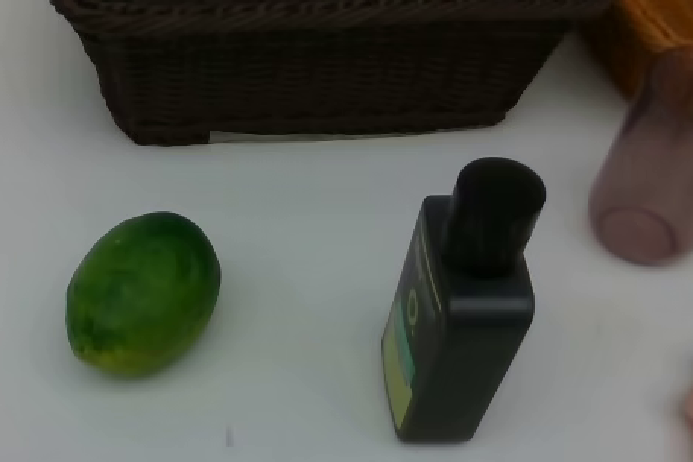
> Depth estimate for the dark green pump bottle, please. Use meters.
0.343
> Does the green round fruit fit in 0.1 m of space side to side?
Yes
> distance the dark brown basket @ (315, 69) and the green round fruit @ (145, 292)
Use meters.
0.172
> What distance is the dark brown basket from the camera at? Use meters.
0.484
